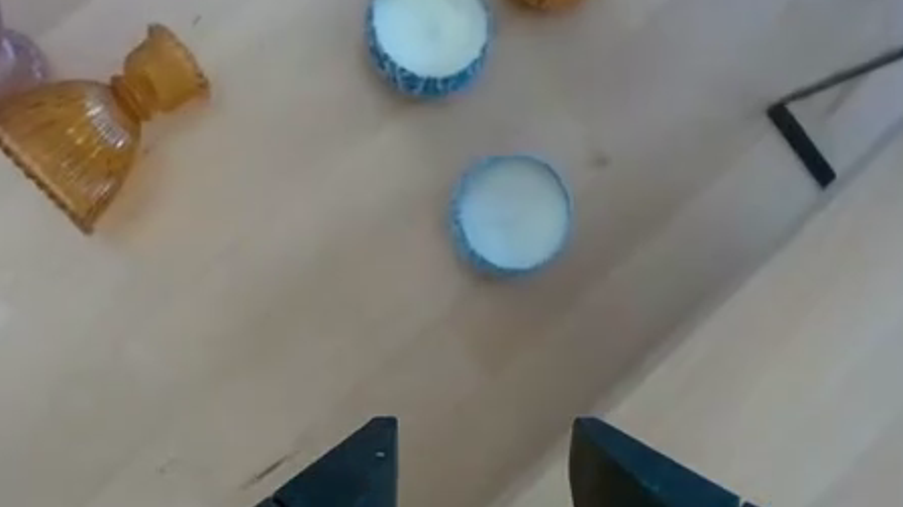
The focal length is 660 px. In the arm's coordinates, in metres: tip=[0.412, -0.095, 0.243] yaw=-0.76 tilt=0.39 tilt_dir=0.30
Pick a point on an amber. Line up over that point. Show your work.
Amber: at (63, 126)
Spot straight below the gripper: (354, 362)
Gap right in the picture: about -0.129 m
Gap up in the picture: about 0.107 m
Picture right, in the arm's axes = (cos(yaw), sin(yaw)) = (cos(-0.76), sin(-0.76)) = (0.725, -0.689)
Picture up, in the arm's axes = (-sin(yaw), cos(yaw)) = (0.689, 0.725)
Move = gap right * picture right + gap up * picture up = -0.129 * (0.725, -0.689) + 0.107 * (0.689, 0.725) = (-0.020, 0.166) m
Target = tip + move = (0.412, -0.095) + (-0.020, 0.166) = (0.392, 0.071) m
Distance to move = sqrt((-0.020)^2 + 0.166^2) = 0.167 m
Lined up before the move (within 0.02 m)? 0.167 >= 0.02, so no
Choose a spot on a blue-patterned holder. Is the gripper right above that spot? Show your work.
Blue-patterned holder: at (419, 85)
Spot straight below the gripper: (354, 362)
Gap right in the picture: about 0.029 m
Gap up in the picture: about 0.138 m
Picture right, in the arm's axes = (cos(yaw), sin(yaw)) = (cos(-0.76), sin(-0.76)) = (0.725, -0.689)
Picture up, in the arm's axes = (-sin(yaw), cos(yaw)) = (0.689, 0.725)
Move = gap right * picture right + gap up * picture up = 0.029 * (0.725, -0.689) + 0.138 * (0.689, 0.725) = (0.116, 0.080) m
Target = tip + move = (0.412, -0.095) + (0.116, 0.080) = (0.528, -0.015) m
Distance to move = sqrt(0.116^2 + 0.080^2) = 0.141 m
Lined up (within 0.02 m)? 0.141 >= 0.02, so no
